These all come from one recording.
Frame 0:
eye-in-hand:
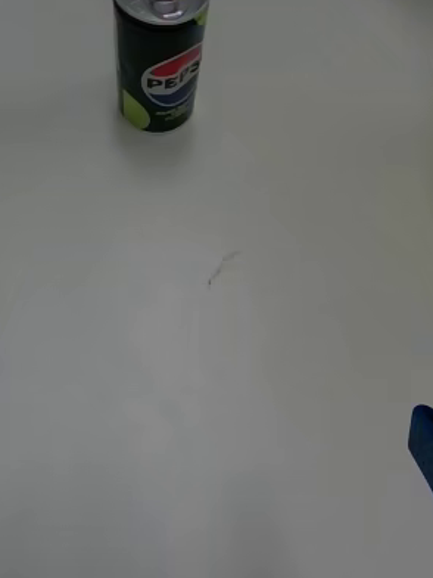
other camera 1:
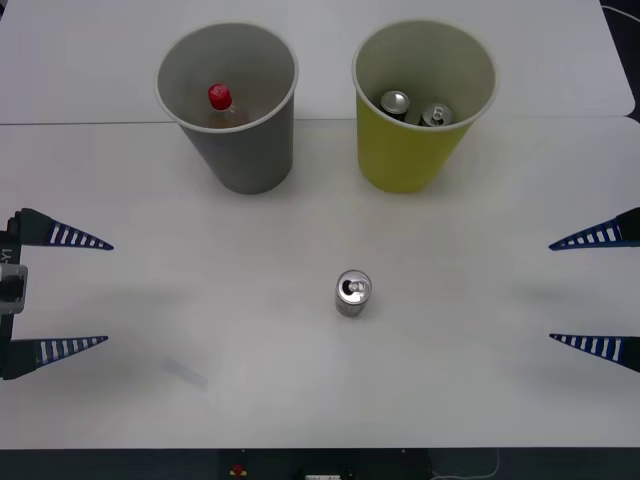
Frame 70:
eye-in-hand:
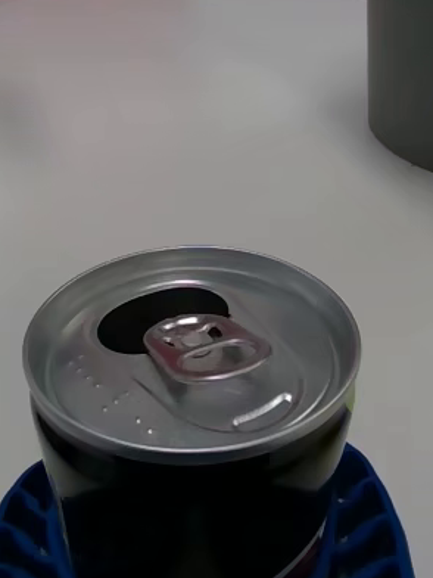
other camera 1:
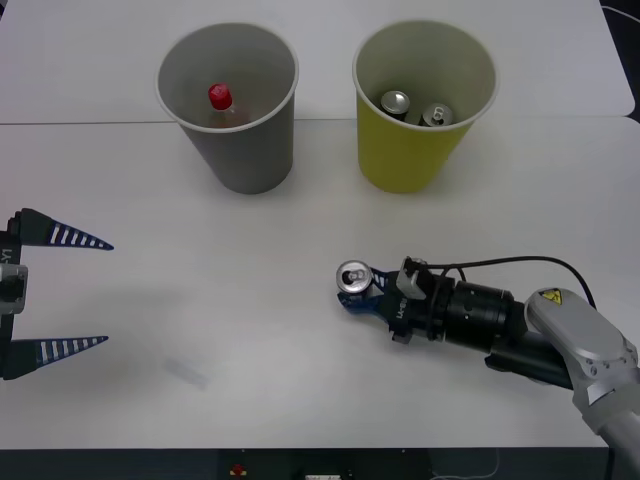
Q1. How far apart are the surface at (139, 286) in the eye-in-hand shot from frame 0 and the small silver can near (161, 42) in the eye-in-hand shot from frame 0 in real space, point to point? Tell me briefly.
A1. approx 13.6 cm

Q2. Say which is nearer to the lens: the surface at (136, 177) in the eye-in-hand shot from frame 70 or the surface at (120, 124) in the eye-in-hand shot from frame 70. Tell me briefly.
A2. The surface at (136, 177) in the eye-in-hand shot from frame 70 is in front.

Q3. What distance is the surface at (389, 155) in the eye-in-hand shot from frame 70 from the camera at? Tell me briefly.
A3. About 33.7 cm from the camera.

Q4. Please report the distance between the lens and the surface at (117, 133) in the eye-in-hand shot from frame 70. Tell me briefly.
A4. Depth: 38.2 cm.

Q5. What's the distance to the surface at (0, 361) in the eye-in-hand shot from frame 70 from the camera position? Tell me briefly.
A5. It's 23.0 cm away.

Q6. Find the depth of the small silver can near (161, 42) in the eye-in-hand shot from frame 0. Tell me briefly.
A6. That's 29.8 cm.

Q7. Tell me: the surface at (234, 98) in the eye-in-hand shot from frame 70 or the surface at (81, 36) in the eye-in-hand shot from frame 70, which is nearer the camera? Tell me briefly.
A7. The surface at (234, 98) in the eye-in-hand shot from frame 70 is the nearer one.

